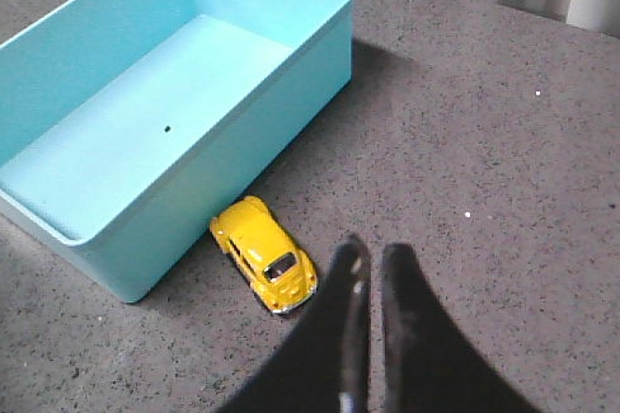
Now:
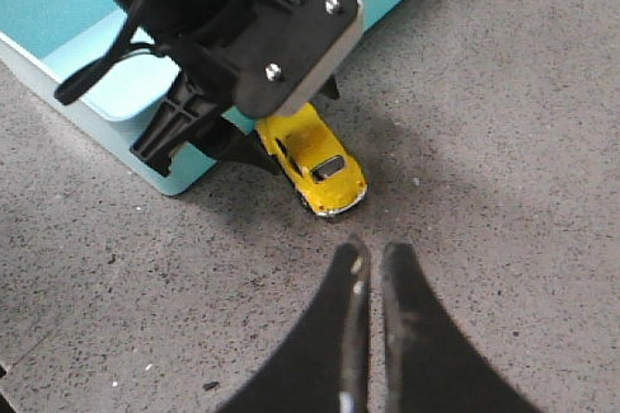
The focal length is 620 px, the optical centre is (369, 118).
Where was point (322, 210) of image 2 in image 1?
[276, 307]
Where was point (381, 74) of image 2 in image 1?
[327, 162]
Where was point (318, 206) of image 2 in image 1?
[272, 303]
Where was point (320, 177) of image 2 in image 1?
[274, 274]
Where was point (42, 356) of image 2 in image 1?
out of view
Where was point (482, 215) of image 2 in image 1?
hidden
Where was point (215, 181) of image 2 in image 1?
[173, 284]
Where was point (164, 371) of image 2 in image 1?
out of view
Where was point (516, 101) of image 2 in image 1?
[452, 181]
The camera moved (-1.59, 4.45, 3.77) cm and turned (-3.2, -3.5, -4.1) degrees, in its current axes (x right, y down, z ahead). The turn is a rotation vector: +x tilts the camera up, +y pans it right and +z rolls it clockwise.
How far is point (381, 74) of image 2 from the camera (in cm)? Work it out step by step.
In image 1: (327, 162)
Lens distortion: small
With the camera's turn undone = (327, 162) rotated by (3.2, 3.5, 4.1) degrees = (363, 126)
Shift in y = 126 - 74 = 52 px
Pixels from centre = 126 - 118 = 8 px
Depth = (focal length * move down - pixels from centre * move ahead) / shift = (620 * 4.45 - 8 * 3.77) / 52 = (2759 - 30.16) / 52 = 2728.84 / 52 = 52.5 cm
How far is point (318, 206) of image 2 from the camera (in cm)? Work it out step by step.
In image 1: (272, 303)
Lens distortion: small
With the camera's turn undone = (272, 303) rotated by (3.2, 3.5, 4.1) degrees = (300, 259)
Shift in y = 259 - 206 = 53 px
Pixels from centre = 259 - 118 = 141 px
Depth = (focal length * move down - pixels from centre * move ahead) / shift = (620 * 4.45 - 141 * 3.77) / 53 = (2759 - 531.57) / 53 = 2227.43 / 53 = 42.0 cm
